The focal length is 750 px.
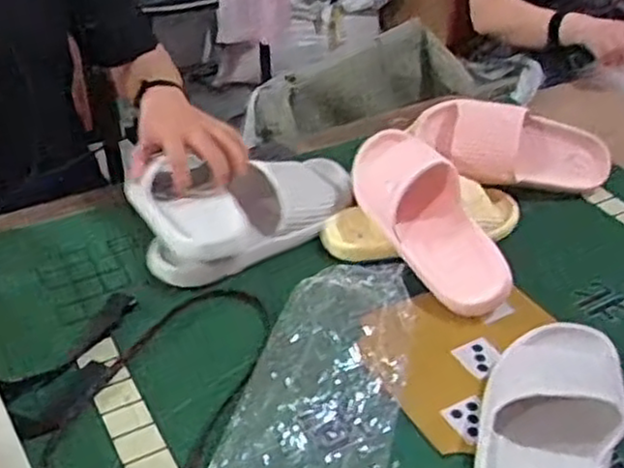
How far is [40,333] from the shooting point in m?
0.725

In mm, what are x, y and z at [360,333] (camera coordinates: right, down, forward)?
(48, 98, 737)

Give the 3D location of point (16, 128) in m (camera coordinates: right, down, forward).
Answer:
(-0.411, -0.147, 1.042)

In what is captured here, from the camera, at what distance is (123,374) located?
2.308ft

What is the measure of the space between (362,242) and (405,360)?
6.76 inches

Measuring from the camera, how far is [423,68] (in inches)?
56.43

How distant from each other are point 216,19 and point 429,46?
4.606 feet

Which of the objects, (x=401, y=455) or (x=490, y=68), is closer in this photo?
(x=401, y=455)

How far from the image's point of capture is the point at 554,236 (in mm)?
971

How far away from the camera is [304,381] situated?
693 mm

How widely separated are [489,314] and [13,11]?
73.3 centimetres

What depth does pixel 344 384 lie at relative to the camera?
0.693m

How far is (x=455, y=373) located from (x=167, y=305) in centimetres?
29.8

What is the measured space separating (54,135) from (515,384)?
2.415ft

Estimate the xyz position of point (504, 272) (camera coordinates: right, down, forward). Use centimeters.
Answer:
(20.5, 4.1, 79.1)

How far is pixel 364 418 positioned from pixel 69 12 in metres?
0.722

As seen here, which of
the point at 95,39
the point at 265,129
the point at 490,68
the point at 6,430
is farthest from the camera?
the point at 490,68

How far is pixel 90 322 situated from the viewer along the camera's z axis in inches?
29.53

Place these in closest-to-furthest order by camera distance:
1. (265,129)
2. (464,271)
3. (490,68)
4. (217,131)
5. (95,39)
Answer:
(464,271) → (217,131) → (95,39) → (265,129) → (490,68)

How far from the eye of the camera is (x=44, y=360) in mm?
702

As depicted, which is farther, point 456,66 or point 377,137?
point 456,66

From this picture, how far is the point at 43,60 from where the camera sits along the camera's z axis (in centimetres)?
103.7

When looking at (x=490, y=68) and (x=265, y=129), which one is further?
(x=490, y=68)
